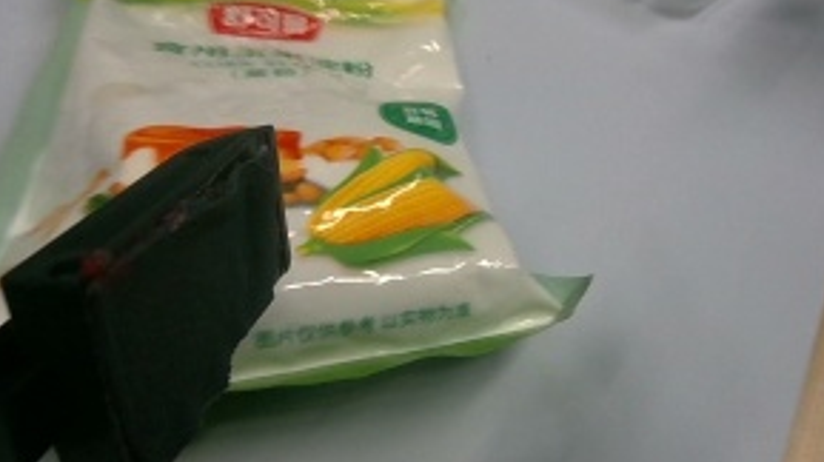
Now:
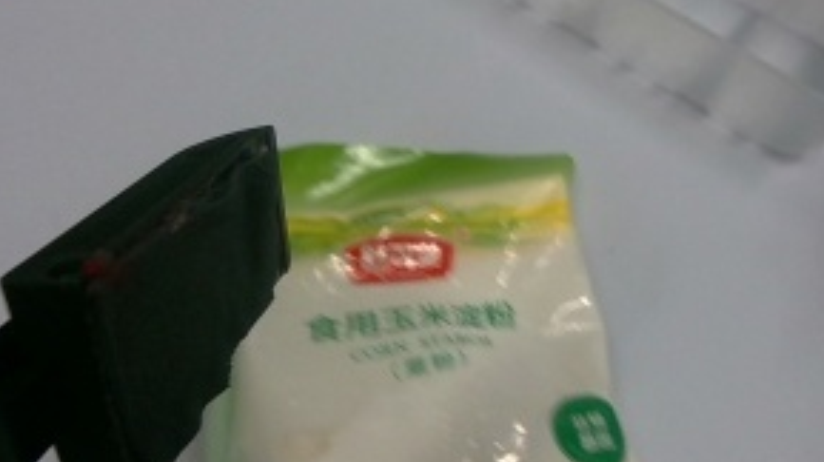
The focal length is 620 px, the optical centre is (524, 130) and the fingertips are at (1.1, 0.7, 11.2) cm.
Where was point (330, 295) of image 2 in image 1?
[185, 34]
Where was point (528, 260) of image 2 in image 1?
[395, 38]
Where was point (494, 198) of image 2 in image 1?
out of view
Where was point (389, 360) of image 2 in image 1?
[230, 68]
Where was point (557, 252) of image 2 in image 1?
[426, 35]
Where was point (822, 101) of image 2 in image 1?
out of view
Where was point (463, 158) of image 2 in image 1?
out of view
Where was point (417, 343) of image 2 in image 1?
[263, 63]
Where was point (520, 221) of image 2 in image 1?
[392, 10]
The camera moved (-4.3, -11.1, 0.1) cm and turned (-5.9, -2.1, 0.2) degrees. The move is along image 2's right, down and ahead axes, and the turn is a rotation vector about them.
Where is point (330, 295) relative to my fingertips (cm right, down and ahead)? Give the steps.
Match in image 1: (185, 34)
Lens distortion: small
Corrected for the turn = (185, 34) rotated by (5.9, 2.1, -0.2) degrees = (207, -29)
Disparity in y = -29 - 295 = -324 px
Pixels from centre = -29 - 130 = -159 px
Depth = (focal length × move down - pixels from centre × move ahead) / disparity = (620 × (-11.1) - (-159) × 0.1) / (-324) = (-6882 - (-15.9)) / (-324) = -6866.1 / (-324) = 21.2 cm
Right of the camera = (x - centre x) × depth / focal length = (330 - 524) × 21.2 / 620 = -6.6 cm
Down from the camera = (y - centre y) × depth / focal length = (295 - 130) × 21.2 / 620 = 5.6 cm
Offset = (right, down, depth) - fingertips = (-6.6, 5.6, 21.2) - (1.1, 0.7, 11.2) = (-7.7, 4.9, 10.0) cm
Would closing now pinch that exact spot? no
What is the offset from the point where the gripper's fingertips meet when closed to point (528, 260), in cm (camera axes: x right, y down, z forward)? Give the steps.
Match in image 1: (395, 38)
Lens distortion: small
Corrected for the turn = (395, 38) rotated by (5.9, 2.1, -0.2) degrees = (416, -27)
Disparity in y = -27 - 260 = -287 px
Pixels from centre = -27 - 130 = -157 px
Depth = (focal length × move down - pixels from centre × move ahead) / disparity = (620 × (-11.1) - (-157) × 0.1) / (-287) = (-6882 - (-15.7)) / (-287) = -6866.3 / (-287) = 23.9 cm
Right of the camera = (x - centre x) × depth / focal length = (528 - 524) × 23.9 / 620 = 0.2 cm
Down from the camera = (y - centre y) × depth / focal length = (260 - 130) × 23.9 / 620 = 5.0 cm
Offset = (right, down, depth) - fingertips = (0.2, 5.0, 23.9) - (1.1, 0.7, 11.2) = (-0.9, 4.3, 12.7) cm
Would closing now pinch that exact spot? no
